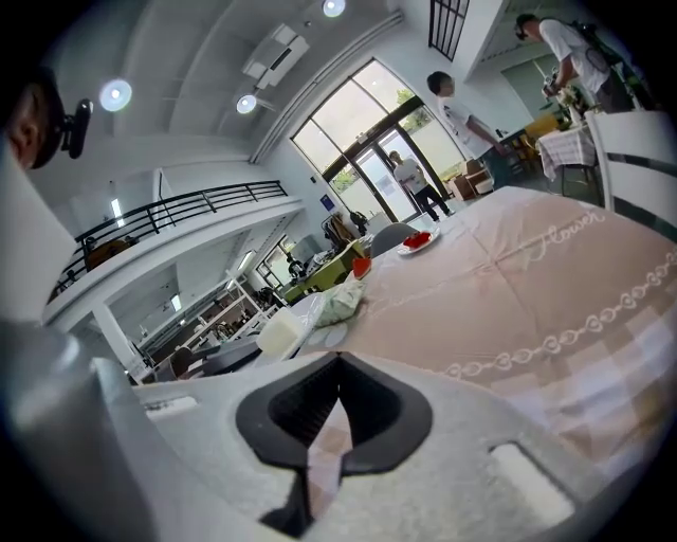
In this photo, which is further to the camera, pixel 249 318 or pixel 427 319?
pixel 249 318

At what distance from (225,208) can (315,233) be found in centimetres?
271.2

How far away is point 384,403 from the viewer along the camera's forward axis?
62 millimetres

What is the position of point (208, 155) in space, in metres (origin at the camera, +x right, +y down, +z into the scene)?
(-3.434, -3.083, 2.971)

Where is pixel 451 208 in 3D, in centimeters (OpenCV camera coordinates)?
(241.6, -136.2, 289.2)

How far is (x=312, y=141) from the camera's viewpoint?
12.688ft

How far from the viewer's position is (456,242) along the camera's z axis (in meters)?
0.321

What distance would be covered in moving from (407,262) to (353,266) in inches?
8.11

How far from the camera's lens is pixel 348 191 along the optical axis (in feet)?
14.042

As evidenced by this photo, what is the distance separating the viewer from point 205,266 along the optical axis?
3331mm

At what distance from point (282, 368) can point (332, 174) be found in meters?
5.006

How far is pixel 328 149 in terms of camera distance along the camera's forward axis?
12.732 ft

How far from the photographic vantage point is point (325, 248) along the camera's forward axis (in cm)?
515.6

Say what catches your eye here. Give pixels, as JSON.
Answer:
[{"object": "food block", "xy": [282, 330]}]

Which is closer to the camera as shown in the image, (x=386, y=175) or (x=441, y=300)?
(x=441, y=300)

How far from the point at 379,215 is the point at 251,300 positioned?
11.466 ft

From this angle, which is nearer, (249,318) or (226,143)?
(249,318)

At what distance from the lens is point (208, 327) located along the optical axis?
2093 mm
